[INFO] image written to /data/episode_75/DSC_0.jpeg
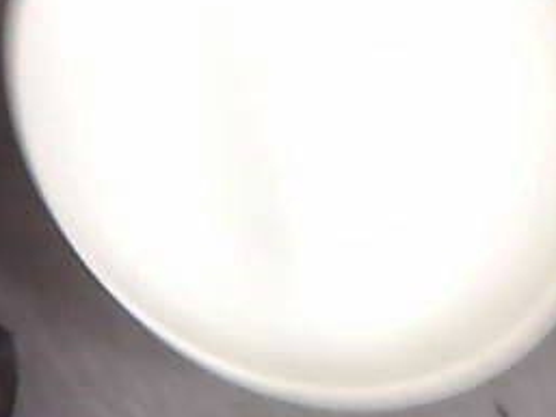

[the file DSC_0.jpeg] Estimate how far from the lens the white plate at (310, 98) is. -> around 34.1 cm
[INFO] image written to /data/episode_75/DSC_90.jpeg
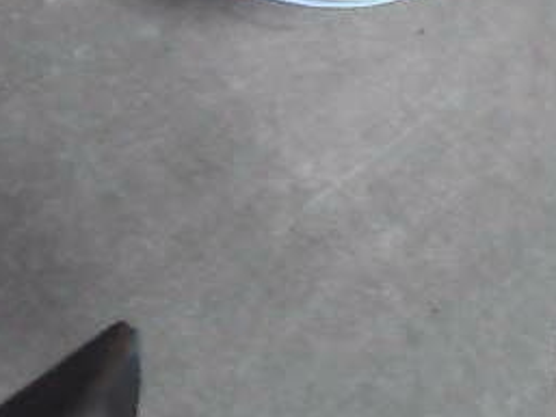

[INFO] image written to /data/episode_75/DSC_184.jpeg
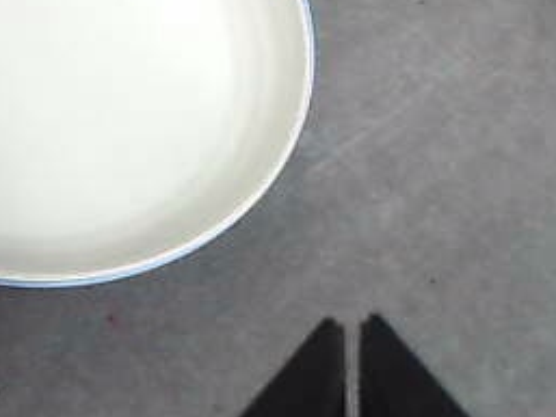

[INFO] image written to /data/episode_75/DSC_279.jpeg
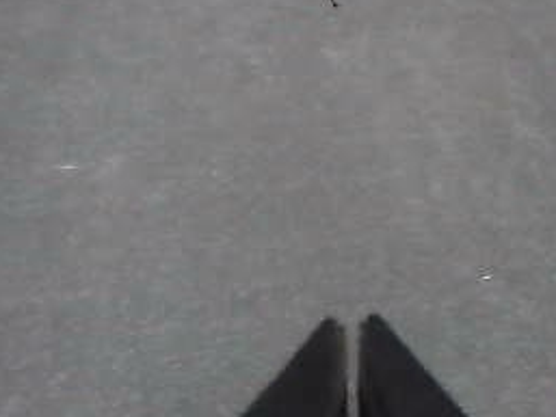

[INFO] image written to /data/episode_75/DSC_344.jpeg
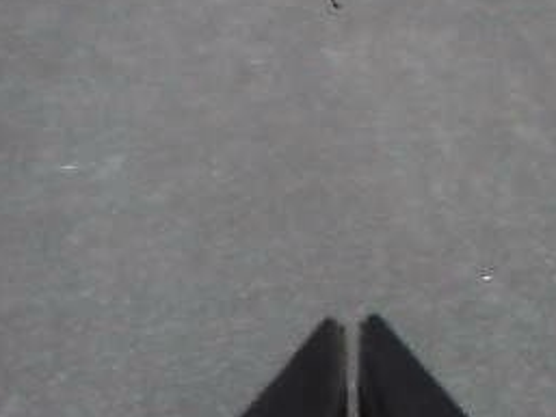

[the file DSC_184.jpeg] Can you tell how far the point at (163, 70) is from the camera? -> around 37.9 cm
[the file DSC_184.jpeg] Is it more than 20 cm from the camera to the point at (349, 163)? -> yep
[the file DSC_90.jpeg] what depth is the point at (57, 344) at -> around 34.4 cm
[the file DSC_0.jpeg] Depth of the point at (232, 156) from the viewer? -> around 32.7 cm
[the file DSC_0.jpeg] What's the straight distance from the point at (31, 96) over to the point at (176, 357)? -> around 9.0 cm
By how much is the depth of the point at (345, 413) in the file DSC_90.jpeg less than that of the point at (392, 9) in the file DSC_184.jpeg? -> 6.2 cm
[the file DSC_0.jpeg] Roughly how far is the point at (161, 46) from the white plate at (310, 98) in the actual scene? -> around 5.4 cm
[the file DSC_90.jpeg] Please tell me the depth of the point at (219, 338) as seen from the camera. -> around 36.4 cm
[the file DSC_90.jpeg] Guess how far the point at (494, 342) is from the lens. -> around 40.4 cm
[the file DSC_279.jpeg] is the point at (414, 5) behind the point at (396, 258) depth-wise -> yep
